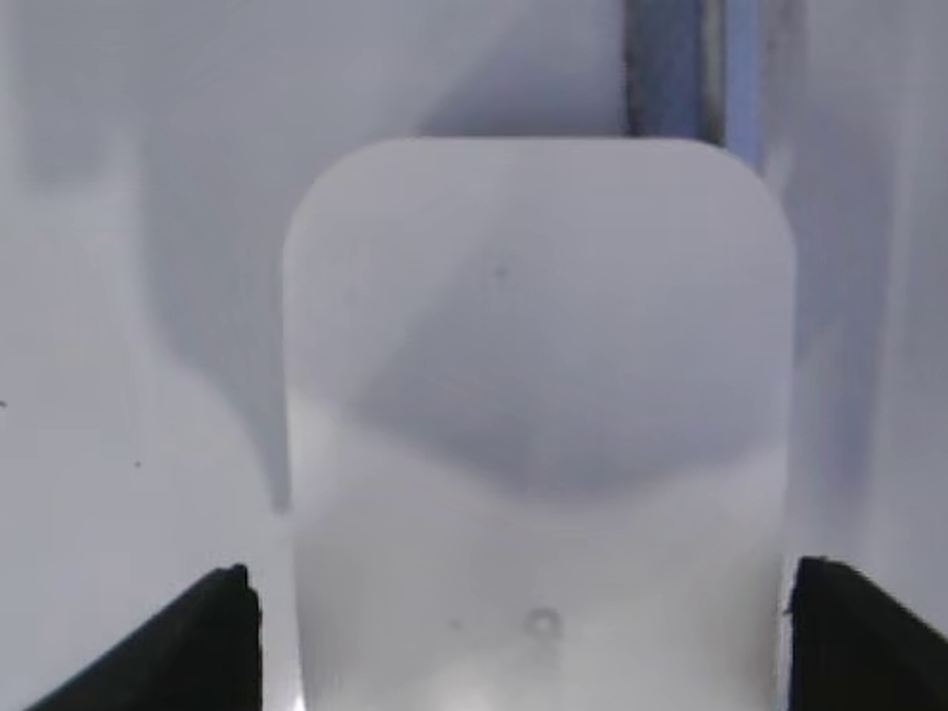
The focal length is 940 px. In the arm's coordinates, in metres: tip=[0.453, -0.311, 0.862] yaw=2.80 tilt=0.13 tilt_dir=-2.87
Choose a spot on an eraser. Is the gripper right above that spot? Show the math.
Eraser: at (537, 497)
Spot straight below the gripper: (523, 621)
Gap right in the image ≈ 0.003 m
Gap up in the image ≈ 0.017 m
Image right, in the arm's axes = (cos(yaw), sin(yaw)) = (cos(2.80), sin(2.80)) = (-0.942, 0.335)
Image up, in the arm's axes = (-sin(yaw), cos(yaw)) = (-0.335, -0.942)
Move = gap right × image right + gap up × image up = 0.003 × (-0.942, 0.335) + 0.017 × (-0.335, -0.942) = (-0.009, -0.015) m
Target = tip + move = (0.453, -0.311) + (-0.009, -0.015) = (0.444, -0.326) m
Distance to move = √((-0.009)² + (-0.015)²) = 0.017 m
Lined up (within 0.02 m)? 0.017 < 0.02, so yes
